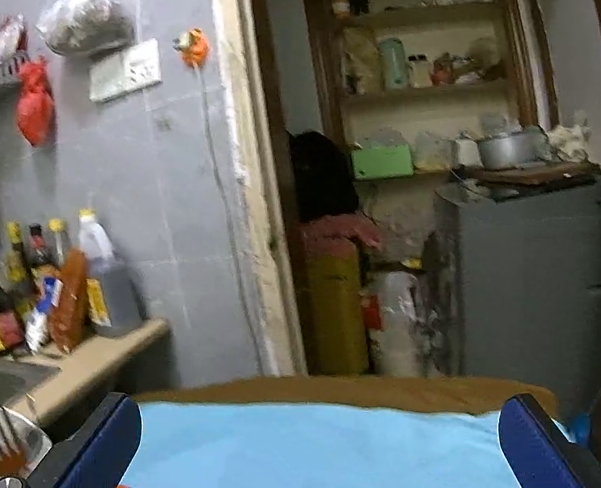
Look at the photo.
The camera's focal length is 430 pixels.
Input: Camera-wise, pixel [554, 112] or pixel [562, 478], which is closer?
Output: pixel [562, 478]
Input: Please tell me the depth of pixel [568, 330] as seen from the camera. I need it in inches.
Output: 38.5
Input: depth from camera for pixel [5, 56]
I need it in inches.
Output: 28.7
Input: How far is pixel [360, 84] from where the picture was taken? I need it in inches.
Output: 73.5
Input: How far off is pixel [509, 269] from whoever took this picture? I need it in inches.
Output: 38.5
